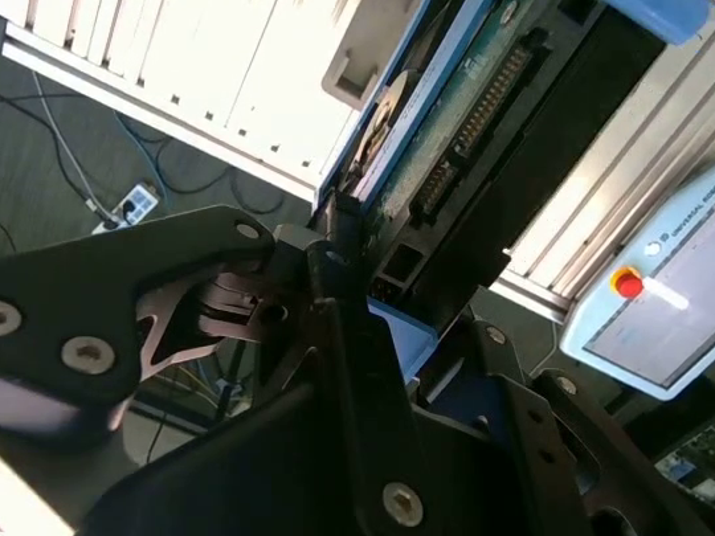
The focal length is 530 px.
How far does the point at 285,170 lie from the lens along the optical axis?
618 mm

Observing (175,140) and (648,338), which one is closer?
(648,338)

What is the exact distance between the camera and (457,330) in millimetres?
134

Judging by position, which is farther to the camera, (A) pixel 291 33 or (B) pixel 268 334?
(A) pixel 291 33

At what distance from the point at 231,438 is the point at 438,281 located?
0.071 meters

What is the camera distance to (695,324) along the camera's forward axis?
2.231ft

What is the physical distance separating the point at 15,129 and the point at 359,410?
169.1 centimetres

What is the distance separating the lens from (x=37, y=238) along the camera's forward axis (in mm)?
1579

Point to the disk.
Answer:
(388, 114)

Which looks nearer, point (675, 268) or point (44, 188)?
point (675, 268)

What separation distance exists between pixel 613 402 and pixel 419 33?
2018 mm

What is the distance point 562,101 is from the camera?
4.32 inches

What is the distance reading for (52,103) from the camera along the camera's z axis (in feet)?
4.567

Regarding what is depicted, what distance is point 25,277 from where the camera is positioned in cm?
7.6

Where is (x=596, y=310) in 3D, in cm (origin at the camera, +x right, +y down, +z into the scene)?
(30.2, 5.4, 66.1)

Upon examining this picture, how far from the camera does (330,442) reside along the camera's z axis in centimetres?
7.6

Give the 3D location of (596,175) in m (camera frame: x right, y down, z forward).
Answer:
(0.283, -0.109, 0.621)

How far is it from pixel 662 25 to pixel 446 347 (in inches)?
3.24
